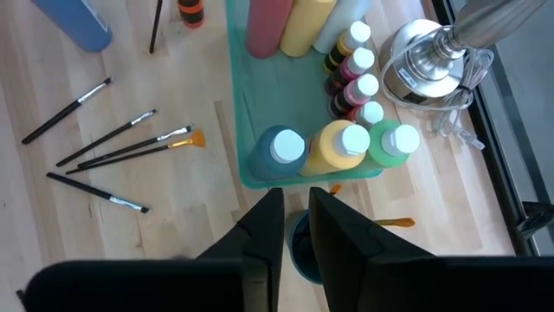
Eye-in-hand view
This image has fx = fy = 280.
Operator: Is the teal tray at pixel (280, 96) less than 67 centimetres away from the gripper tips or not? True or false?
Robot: True
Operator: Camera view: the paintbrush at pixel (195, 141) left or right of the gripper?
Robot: left
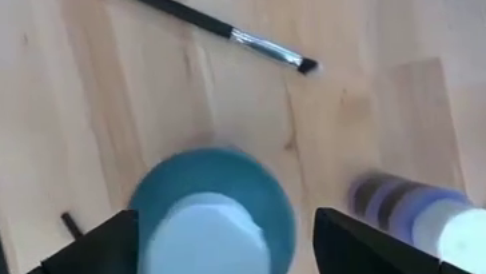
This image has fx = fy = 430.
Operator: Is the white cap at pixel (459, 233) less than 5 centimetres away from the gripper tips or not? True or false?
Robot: False
